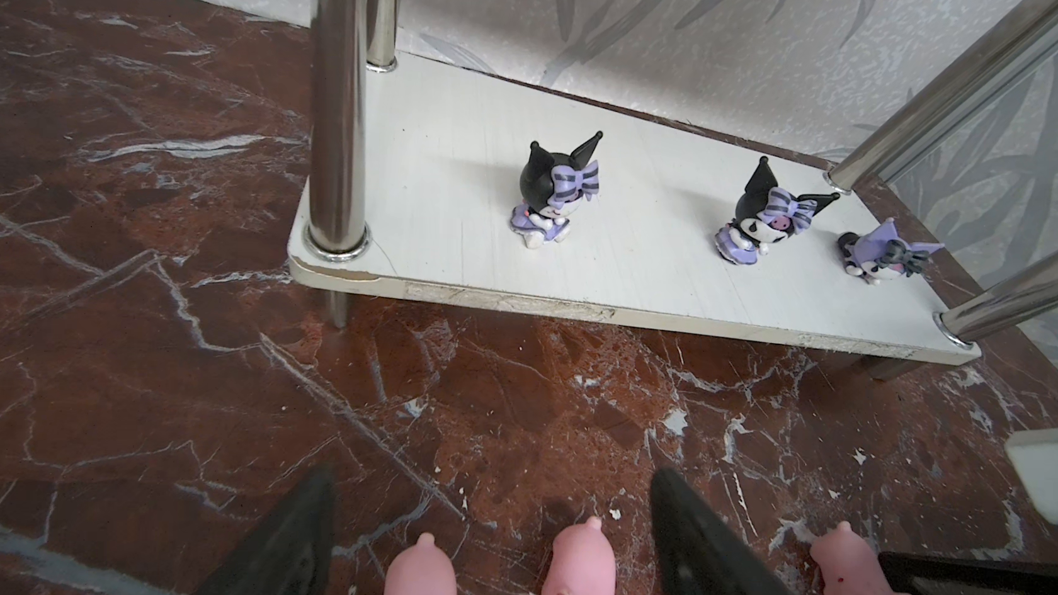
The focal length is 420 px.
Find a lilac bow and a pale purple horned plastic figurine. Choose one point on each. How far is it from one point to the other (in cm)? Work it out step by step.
Lilac bow: pixel (783, 204), depth ≈ 25.3 cm
Pale purple horned plastic figurine: pixel (880, 257), depth ≈ 31.2 cm
Offset across the image ≈ 11.5 cm
Depth offset = 31.2 - 25.3 = 5.9 cm
Distance = √(offset across the image² + depth offset²) = √(11.5² + 5.9²) = 12.9 cm
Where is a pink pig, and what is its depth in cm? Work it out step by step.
Pixel: (577, 590)
Edge pixels: (542, 586), (615, 570)
Size in the image = √((615 - 542)² + (586 - 570)²) = 75 px
Physical size ≈ 3.4 cm
Depth = focal length · physical size / size in the image = 420 · 3.4 / 75 = 19.0 cm
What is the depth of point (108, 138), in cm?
27.6
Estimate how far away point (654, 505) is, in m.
0.094
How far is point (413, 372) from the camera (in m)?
0.247
